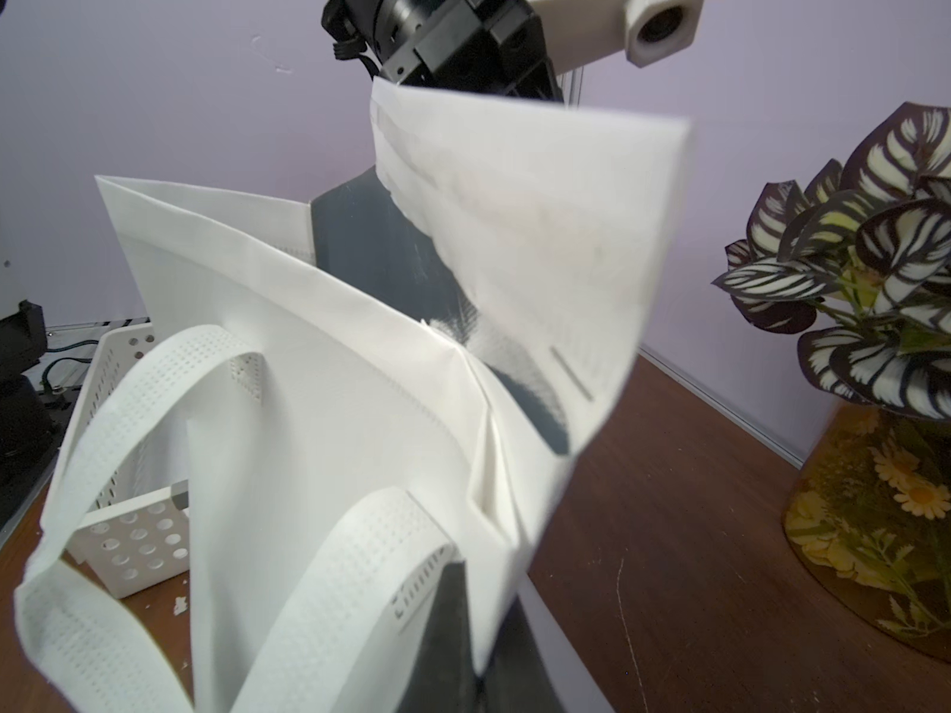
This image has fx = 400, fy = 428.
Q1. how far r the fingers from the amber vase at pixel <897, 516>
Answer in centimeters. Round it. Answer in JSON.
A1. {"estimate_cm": 33}

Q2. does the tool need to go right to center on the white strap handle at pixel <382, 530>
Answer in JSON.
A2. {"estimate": false}

